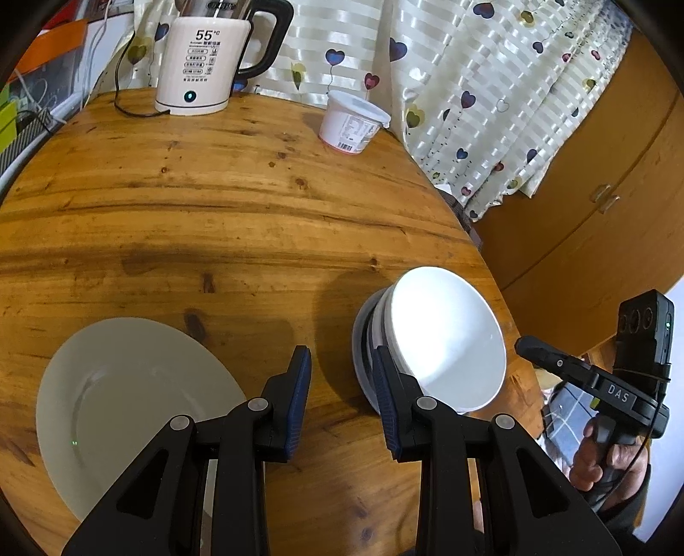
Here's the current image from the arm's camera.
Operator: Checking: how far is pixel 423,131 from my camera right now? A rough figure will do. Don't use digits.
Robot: six hundred forty-nine millimetres
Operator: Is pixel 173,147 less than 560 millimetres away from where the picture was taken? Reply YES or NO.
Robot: YES
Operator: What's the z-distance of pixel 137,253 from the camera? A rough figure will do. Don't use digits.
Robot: one hundred seventy-four millimetres
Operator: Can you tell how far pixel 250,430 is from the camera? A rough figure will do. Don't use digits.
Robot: sixty-six millimetres
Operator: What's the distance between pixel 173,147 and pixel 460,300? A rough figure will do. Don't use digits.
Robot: three hundred seventy-three millimetres
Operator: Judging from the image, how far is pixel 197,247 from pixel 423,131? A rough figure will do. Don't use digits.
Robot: seven hundred fifteen millimetres
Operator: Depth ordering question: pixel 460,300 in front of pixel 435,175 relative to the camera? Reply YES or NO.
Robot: YES
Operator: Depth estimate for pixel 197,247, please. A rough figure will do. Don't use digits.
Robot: two hundred four millimetres
